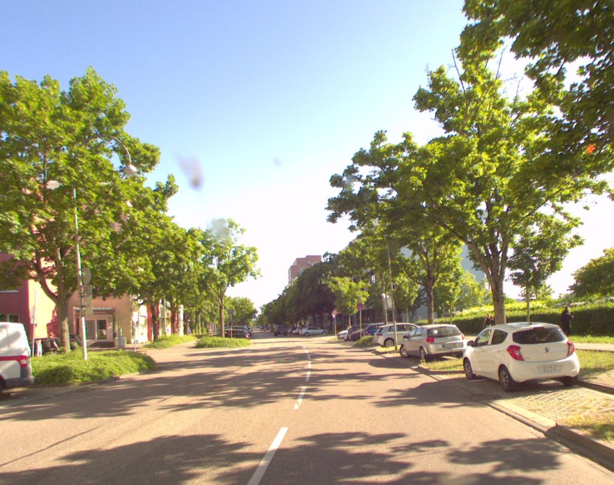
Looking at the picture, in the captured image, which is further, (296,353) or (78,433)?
(296,353)

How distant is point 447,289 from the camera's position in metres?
31.5

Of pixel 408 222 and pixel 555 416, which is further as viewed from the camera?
pixel 408 222

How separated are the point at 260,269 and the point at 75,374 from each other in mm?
25601

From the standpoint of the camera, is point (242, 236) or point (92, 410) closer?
point (92, 410)

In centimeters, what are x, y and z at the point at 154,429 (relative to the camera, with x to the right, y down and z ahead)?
(-244, 296, 702)

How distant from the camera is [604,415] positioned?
5.85 meters

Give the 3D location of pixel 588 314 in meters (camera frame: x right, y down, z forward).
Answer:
(15.23, 3.73, 22.63)

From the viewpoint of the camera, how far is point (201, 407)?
28.9 ft

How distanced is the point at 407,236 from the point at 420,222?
9.30 m

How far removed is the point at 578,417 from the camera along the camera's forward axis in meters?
5.77

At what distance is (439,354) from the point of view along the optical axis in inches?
644

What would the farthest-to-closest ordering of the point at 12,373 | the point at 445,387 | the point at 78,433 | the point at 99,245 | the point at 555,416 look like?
the point at 99,245, the point at 12,373, the point at 445,387, the point at 78,433, the point at 555,416

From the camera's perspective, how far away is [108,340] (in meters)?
45.9

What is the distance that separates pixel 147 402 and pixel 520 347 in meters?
8.35

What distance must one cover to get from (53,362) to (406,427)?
43.8 ft

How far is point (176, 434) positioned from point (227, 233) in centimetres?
3428

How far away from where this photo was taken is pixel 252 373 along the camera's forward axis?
1533cm

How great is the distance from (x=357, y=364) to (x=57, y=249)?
11803 mm

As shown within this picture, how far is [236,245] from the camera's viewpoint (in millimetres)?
38413

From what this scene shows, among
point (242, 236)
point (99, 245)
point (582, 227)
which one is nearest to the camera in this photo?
point (582, 227)

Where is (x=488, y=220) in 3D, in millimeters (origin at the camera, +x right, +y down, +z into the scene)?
(6050, -711, 14692)

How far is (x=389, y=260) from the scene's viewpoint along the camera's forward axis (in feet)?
82.9
